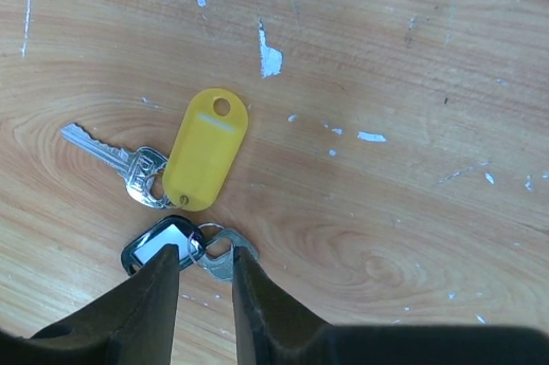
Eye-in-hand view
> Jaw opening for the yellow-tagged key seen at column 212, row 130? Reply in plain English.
A gripper closing on the yellow-tagged key seen at column 212, row 130 needs an opening of about 2 centimeters.
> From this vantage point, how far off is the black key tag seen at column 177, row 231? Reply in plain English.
Seen from the camera, the black key tag seen at column 177, row 231 lies at a depth of 16 centimeters.
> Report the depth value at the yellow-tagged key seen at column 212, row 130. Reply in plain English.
Along the camera's viewing axis, the yellow-tagged key seen at column 212, row 130 is 14 centimeters out.
